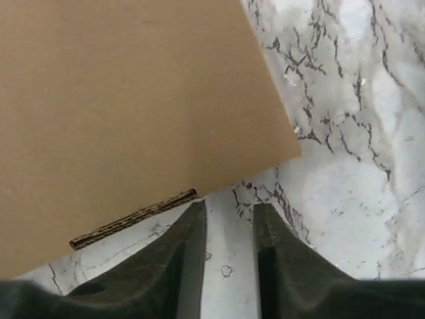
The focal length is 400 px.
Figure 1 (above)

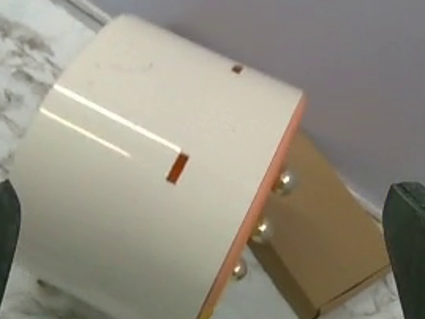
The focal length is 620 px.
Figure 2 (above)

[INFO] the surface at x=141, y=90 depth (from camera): 0.449 metres
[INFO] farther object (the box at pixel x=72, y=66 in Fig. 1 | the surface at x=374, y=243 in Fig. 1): the surface at x=374, y=243 in Fig. 1
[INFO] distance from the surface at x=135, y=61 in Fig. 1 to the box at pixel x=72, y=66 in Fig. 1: 0.021 metres
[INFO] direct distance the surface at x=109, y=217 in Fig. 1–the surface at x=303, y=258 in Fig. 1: 0.093 metres
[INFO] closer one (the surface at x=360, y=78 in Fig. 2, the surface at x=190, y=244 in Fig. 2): the surface at x=190, y=244 in Fig. 2
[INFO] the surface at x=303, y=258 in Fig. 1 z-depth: 0.089 metres
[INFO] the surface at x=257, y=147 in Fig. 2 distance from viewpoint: 0.441 metres
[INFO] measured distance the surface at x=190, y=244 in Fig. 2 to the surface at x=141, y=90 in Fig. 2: 0.115 metres
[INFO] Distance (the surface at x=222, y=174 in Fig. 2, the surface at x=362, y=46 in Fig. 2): 0.297 metres
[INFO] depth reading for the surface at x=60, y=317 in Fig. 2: 0.597 metres
